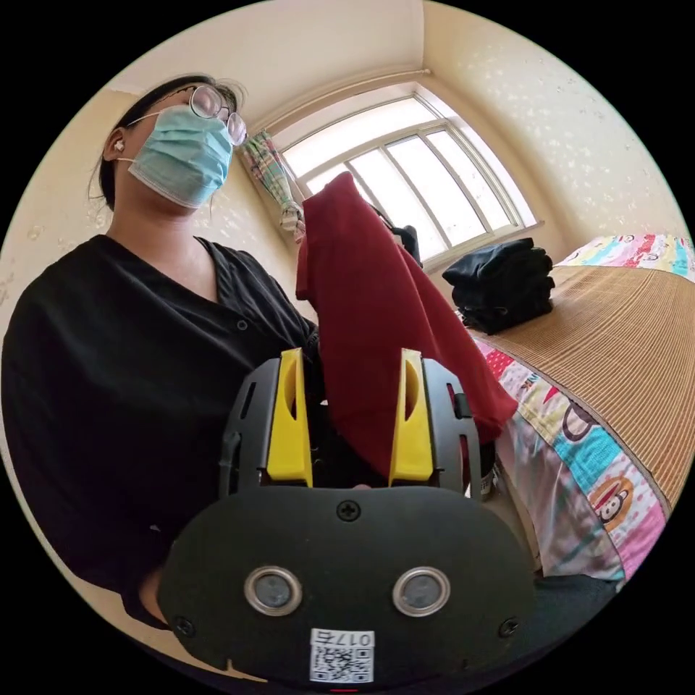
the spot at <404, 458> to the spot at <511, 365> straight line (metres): 0.53
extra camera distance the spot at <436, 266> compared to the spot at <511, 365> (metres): 1.15
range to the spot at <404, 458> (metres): 0.06
